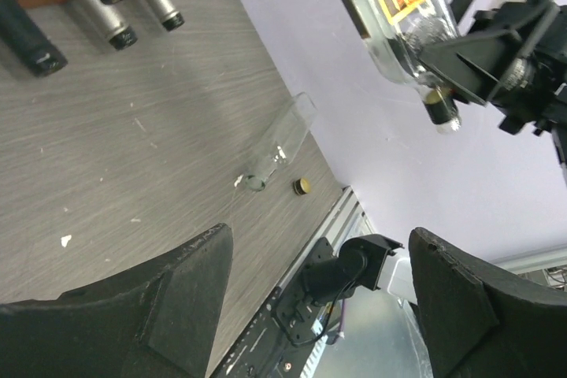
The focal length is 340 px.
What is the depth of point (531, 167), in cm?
65.7
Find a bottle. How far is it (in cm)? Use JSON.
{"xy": [275, 150], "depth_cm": 51.7}
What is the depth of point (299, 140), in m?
0.579
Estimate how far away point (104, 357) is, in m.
0.064
